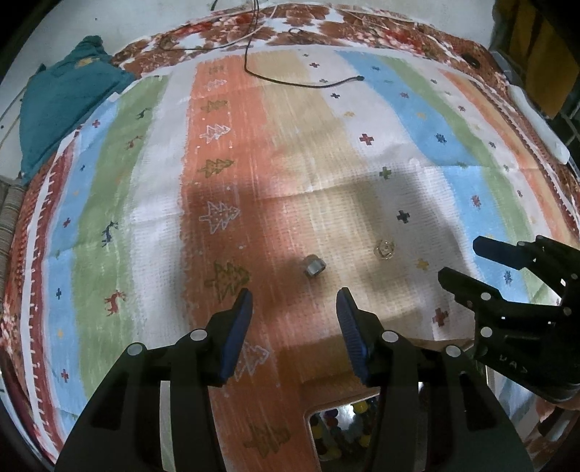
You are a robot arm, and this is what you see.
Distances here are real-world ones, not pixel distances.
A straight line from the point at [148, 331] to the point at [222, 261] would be 10.3 cm long.
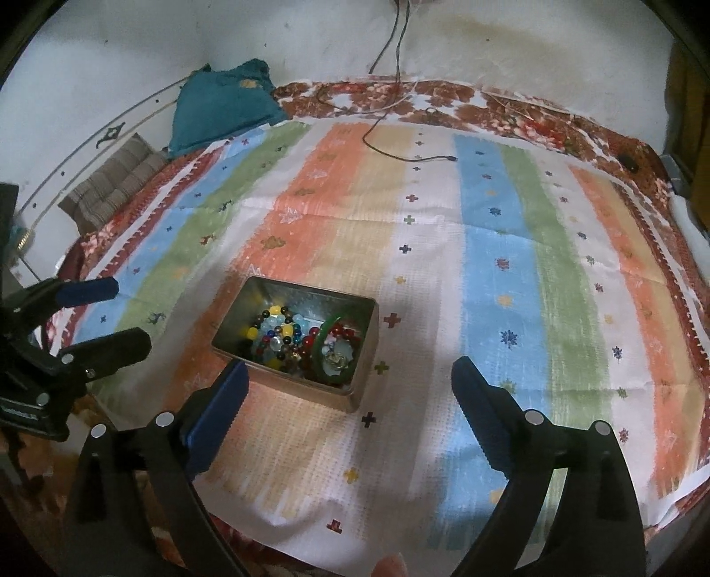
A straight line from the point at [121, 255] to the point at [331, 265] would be 46.6 cm long.
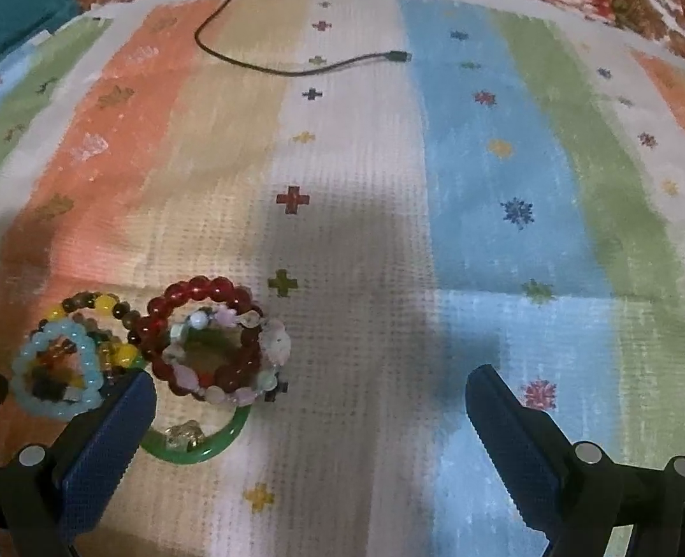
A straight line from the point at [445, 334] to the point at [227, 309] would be 11.3 cm long.
